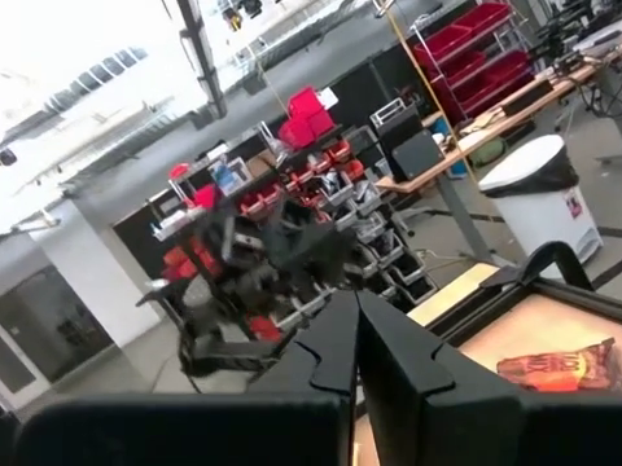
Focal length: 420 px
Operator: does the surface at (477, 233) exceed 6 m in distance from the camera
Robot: no
